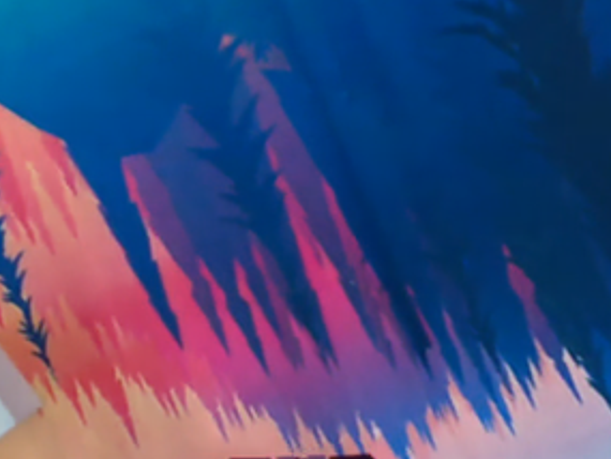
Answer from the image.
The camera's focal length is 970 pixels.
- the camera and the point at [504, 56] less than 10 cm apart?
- nope
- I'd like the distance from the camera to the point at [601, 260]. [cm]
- around 31.5 cm
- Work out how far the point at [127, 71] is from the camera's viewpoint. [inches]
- around 12.5 in
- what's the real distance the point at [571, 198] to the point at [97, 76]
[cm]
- around 16.0 cm
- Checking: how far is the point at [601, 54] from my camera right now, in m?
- around 0.315 m
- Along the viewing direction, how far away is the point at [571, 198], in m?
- around 0.315 m
